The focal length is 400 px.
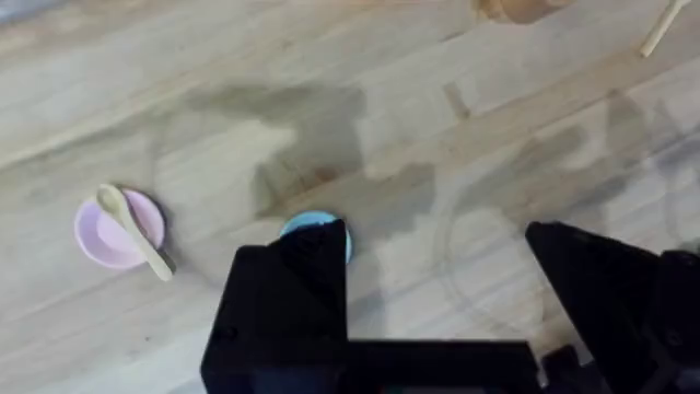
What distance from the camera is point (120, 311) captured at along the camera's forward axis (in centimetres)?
41.0

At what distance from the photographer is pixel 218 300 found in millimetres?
425

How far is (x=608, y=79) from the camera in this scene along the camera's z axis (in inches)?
18.41

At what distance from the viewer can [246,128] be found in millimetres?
408

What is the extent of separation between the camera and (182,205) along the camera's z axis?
1.335ft

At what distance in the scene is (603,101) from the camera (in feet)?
1.542

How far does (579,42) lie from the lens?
45.6cm

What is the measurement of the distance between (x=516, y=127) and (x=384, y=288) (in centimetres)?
23.9

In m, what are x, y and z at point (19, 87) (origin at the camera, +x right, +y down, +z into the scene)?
(-0.304, -0.106, 0.369)

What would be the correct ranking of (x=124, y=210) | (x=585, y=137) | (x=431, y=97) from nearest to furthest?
(x=124, y=210), (x=431, y=97), (x=585, y=137)

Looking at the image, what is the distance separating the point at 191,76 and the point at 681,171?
591 mm

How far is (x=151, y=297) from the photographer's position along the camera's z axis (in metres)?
0.413

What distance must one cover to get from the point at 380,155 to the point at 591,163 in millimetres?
261

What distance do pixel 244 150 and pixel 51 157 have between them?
18.0 cm

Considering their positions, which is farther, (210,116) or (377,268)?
(377,268)

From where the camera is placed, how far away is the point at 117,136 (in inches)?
15.30

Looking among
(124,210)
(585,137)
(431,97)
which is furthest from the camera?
(585,137)

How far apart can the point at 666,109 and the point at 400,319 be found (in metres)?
0.411

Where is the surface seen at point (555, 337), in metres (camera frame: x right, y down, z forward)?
(0.263, 0.172, 0.503)

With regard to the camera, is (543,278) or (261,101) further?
(543,278)

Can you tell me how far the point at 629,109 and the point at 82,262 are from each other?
631 millimetres

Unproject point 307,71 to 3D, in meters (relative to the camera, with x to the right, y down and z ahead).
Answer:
(-0.040, -0.133, 0.411)

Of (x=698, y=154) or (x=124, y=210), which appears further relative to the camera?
(x=698, y=154)
